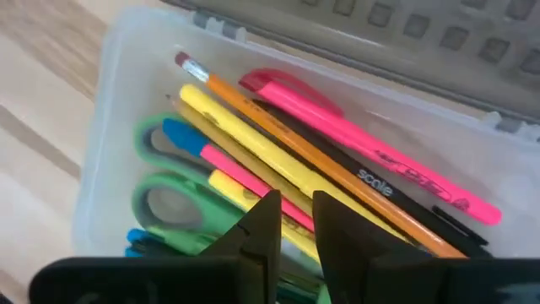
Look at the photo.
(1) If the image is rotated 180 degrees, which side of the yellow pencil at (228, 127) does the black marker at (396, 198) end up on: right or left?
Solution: left
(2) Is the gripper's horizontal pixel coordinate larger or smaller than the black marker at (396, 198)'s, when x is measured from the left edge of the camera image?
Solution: smaller
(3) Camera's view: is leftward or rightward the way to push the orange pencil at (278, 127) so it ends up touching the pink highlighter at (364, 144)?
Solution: rightward
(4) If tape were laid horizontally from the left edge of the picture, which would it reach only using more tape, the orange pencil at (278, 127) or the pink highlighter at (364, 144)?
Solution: the pink highlighter
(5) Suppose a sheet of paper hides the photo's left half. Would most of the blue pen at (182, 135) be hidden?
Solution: yes
